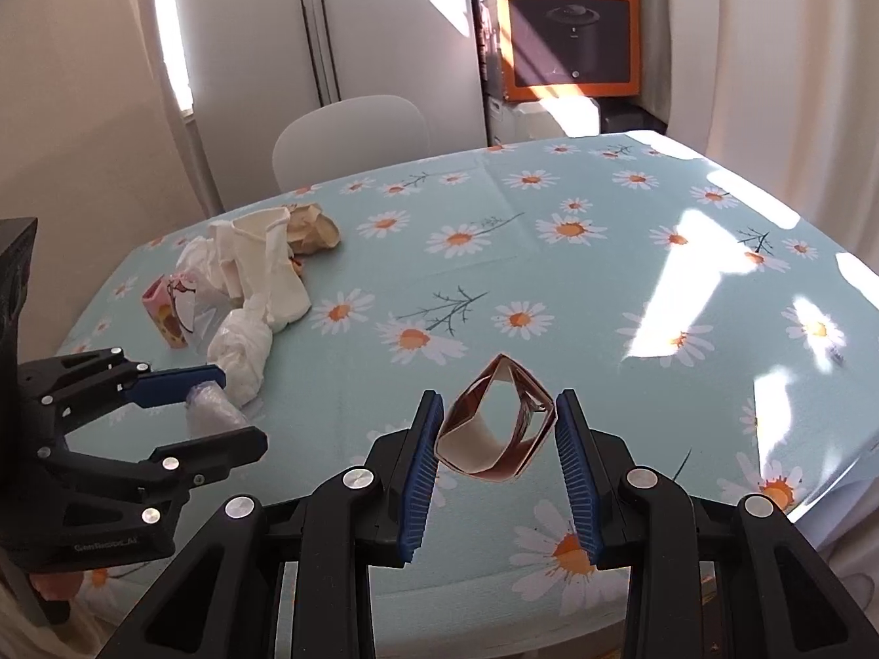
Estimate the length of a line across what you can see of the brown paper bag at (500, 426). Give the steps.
Physical size ≈ 2.6 cm
Opposite edges: (458, 397), (535, 451)
Apparent size = √((535 - 458)² + (451 - 397)²) = 94 px
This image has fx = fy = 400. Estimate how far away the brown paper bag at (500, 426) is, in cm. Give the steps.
Depth = focal length × physical size / apparent size = 400 × 2.6 / 94 = 11.1 cm
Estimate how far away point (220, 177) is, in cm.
113.7
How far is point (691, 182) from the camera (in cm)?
44.9
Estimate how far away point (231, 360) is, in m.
0.221
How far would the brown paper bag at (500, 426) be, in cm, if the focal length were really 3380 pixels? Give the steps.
Depth = focal length × physical size / apparent size = 3380 × 2.6 / 94 = 93.5 cm
